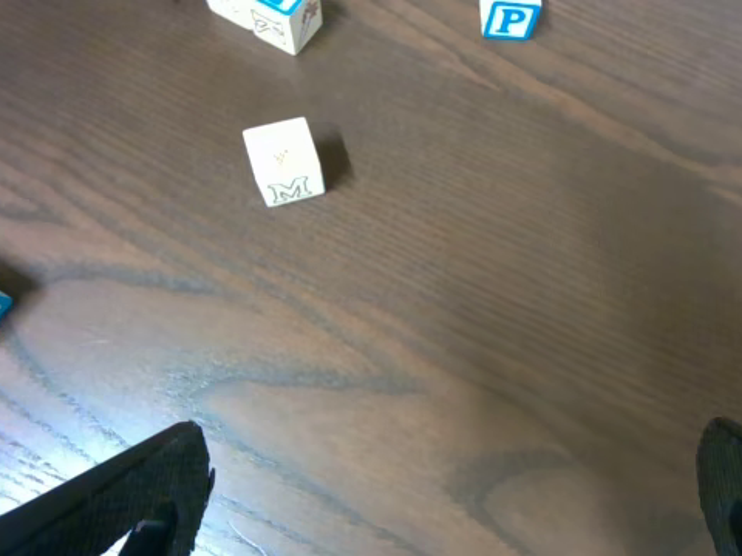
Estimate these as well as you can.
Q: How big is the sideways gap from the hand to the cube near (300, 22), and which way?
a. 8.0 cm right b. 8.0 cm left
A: b
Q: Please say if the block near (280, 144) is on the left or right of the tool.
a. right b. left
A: b
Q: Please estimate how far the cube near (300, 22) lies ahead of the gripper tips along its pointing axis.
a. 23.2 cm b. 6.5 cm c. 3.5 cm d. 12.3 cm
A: a
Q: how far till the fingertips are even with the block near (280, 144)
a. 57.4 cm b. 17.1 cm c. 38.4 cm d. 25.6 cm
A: b
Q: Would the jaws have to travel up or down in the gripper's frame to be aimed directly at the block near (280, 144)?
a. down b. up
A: b
